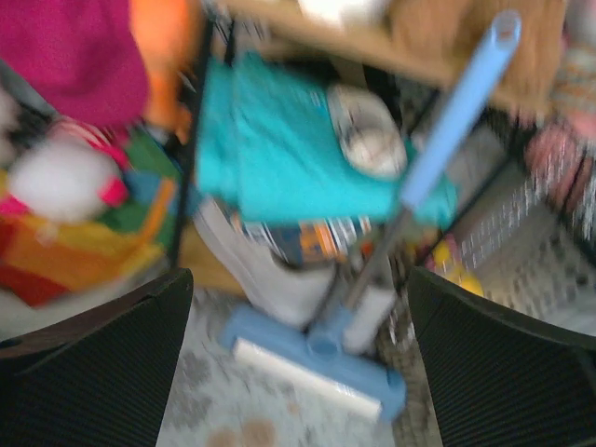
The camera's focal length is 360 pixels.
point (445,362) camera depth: 11.0 cm
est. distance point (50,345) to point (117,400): 2.6 cm
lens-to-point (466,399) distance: 9.7 cm
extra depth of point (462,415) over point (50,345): 2.8 cm
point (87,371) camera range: 7.6 cm
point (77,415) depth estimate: 7.3 cm
